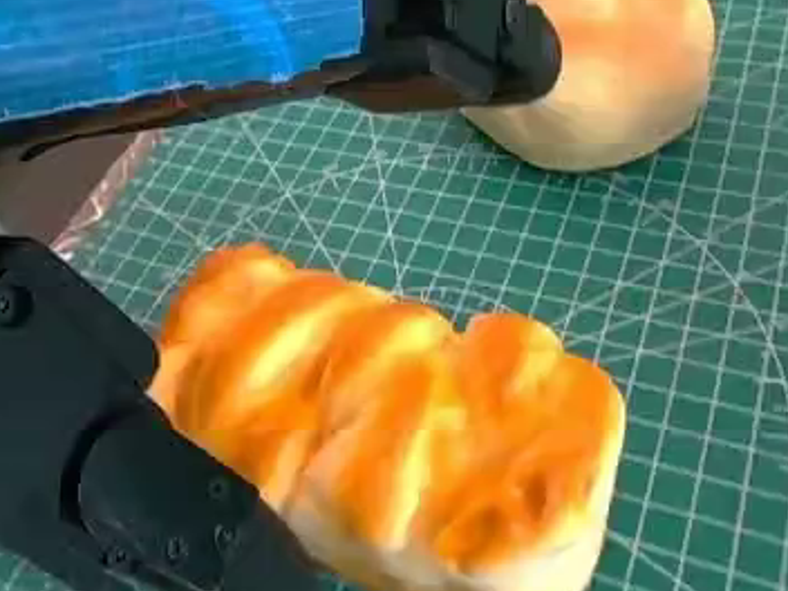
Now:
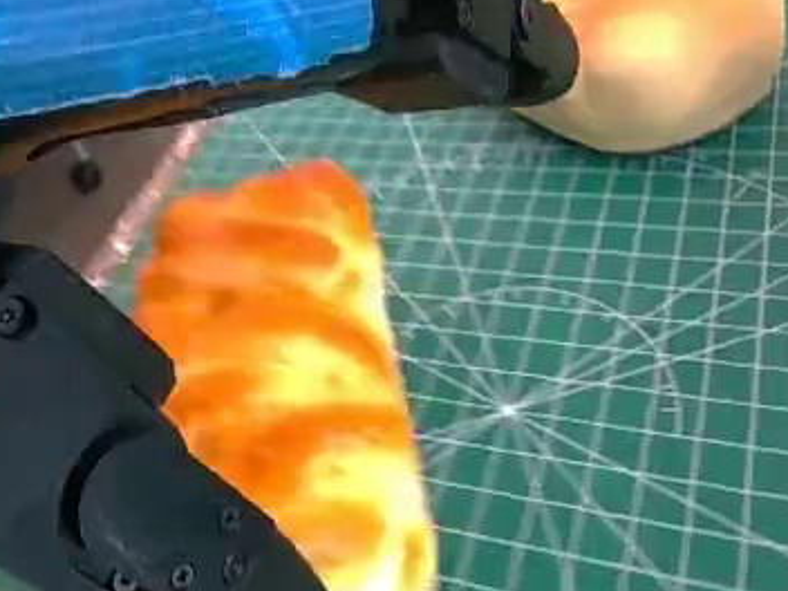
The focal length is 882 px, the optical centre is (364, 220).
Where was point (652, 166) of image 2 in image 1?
[578, 186]
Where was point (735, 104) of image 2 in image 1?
[658, 135]
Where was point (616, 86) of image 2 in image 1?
[551, 113]
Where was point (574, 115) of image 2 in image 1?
[512, 132]
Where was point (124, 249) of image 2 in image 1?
[100, 209]
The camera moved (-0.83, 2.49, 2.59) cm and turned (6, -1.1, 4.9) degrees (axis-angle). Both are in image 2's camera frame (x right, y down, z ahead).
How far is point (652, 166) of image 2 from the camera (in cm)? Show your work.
In image 1: (578, 186)
Lens distortion: small
With the camera's turn undone = (578, 186) rotated by (-6, 1.1, -4.9) degrees = (596, 259)
Disparity in y = 259 - 166 = 93 px
Pixels from centre = 259 - 220 = 39 px
Depth = (focal length × move down - pixels from centre × move ahead) / disparity = (882 × 2.49 - 39 × 2.59) / 93 = (2196.18 - 101.01) / 93 = 2095.17 / 93 = 22.5 cm
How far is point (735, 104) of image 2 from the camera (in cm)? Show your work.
In image 1: (658, 135)
Lens distortion: small
With the camera's turn undone = (658, 135) rotated by (-6, 1.1, -4.9) degrees = (671, 202)
Disparity in y = 202 - 104 = 98 px
Pixels from centre = 202 - 220 = -18 px
Depth = (focal length × move down - pixels from centre × move ahead) / disparity = (882 × 2.49 - (-18) × 2.59) / 98 = (2196.18 - (-46.62)) / 98 = 2242.8 / 98 = 22.9 cm
